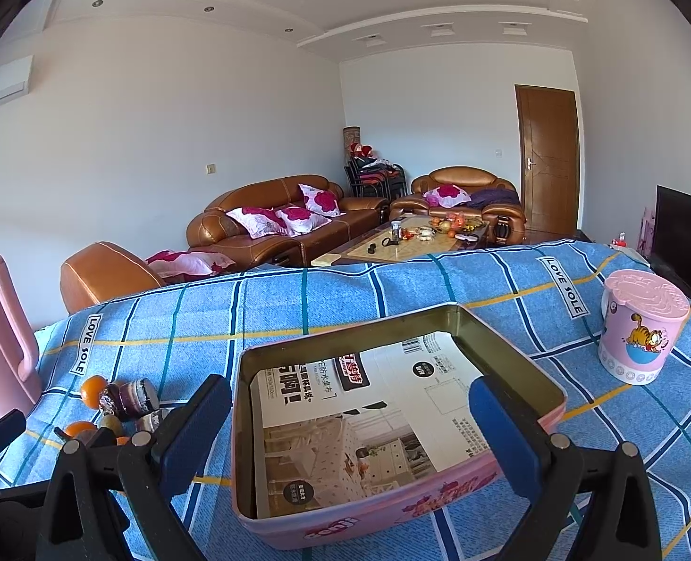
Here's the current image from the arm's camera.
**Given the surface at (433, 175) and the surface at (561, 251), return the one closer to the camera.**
The surface at (561, 251) sits closer.

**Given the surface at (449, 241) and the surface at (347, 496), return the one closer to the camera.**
The surface at (347, 496) sits closer.

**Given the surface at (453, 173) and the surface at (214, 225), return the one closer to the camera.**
The surface at (214, 225) sits closer.

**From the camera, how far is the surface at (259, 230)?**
It's roughly 7.0 ft from the lens.

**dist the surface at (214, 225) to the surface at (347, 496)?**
7.9 ft or so.

